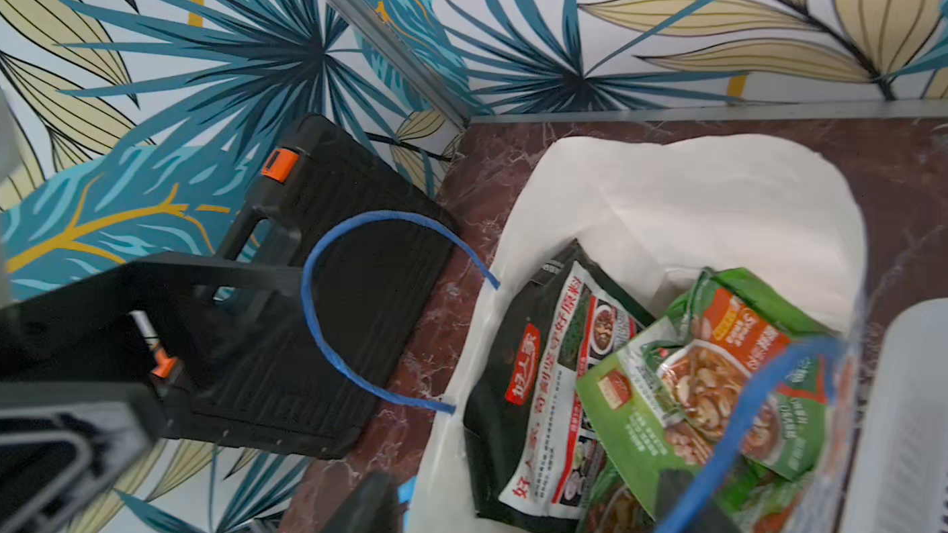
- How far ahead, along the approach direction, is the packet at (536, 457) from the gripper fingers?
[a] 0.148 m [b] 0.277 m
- a
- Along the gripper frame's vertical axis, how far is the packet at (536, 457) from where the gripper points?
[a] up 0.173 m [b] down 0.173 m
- b
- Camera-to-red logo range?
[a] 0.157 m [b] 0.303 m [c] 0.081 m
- b
